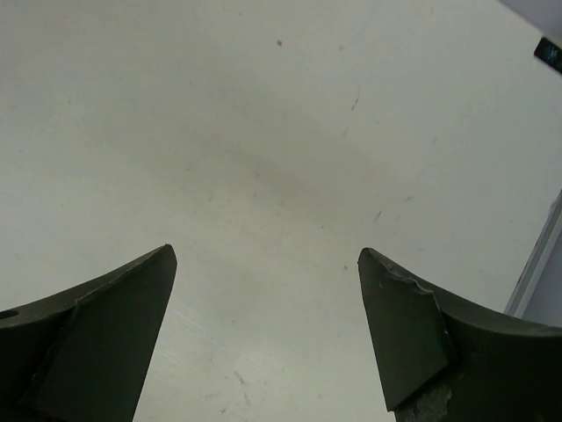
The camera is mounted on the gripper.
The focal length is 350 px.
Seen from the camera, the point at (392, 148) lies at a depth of 0.396 m.
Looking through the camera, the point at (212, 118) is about 0.373 m away.
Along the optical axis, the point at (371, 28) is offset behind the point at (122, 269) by 0.291 m.
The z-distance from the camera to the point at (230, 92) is 0.378 m.
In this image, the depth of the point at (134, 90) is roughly 0.366 m.
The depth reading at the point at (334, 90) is 0.393 m.
